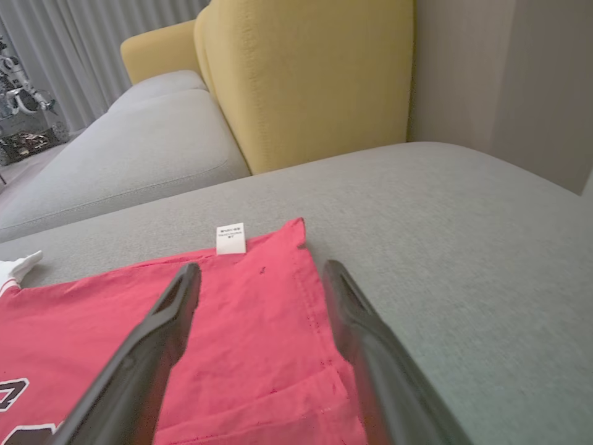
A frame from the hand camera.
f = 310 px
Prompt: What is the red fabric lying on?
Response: The red fabric is lying on the grey seat of a sofa.

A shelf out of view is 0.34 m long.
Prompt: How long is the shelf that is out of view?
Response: The shelf is 0.34 m long.

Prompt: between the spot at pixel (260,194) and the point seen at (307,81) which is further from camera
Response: the point seen at (307,81)

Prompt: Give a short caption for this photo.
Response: Gripper over cloth on a sofa

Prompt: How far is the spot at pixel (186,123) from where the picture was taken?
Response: roughly 847 mm

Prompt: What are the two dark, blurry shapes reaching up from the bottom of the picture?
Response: They are the two fingers of the gripper.

